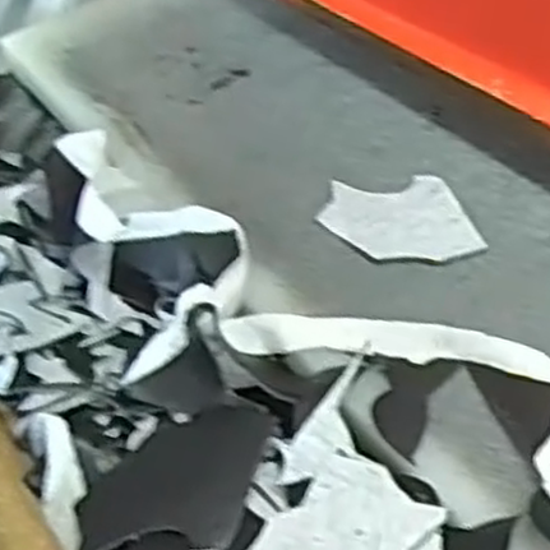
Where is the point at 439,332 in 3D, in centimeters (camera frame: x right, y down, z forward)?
(11.3, 3.9, 64.3)

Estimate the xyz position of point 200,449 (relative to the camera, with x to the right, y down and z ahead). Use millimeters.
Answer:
(-49, 114, 622)

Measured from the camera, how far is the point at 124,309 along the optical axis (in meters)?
0.738

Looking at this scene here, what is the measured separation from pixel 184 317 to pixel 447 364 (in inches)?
7.12

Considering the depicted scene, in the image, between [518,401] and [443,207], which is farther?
[443,207]

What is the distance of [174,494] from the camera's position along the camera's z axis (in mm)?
599

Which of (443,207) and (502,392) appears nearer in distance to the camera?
(502,392)

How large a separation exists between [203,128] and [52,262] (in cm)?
20.0

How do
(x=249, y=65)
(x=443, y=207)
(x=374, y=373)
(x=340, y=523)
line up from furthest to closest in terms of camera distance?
(x=249, y=65), (x=443, y=207), (x=374, y=373), (x=340, y=523)

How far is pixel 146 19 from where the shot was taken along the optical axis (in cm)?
105.6

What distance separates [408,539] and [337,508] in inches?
1.90

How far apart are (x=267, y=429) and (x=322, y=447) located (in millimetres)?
41

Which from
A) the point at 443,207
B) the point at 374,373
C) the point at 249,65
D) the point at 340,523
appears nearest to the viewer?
the point at 340,523

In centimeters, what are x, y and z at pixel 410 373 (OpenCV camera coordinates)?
(9.1, 6.5, 63.0)

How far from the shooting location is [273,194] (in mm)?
788

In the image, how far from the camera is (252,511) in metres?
0.583

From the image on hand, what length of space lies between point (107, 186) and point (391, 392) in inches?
12.02

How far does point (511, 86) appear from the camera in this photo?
2.405 ft

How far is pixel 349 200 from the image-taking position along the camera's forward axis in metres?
0.761

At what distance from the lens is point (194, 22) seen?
1029 millimetres

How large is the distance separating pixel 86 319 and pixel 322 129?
283mm

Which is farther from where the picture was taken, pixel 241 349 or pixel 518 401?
pixel 241 349

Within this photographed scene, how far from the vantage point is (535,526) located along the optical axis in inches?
20.46
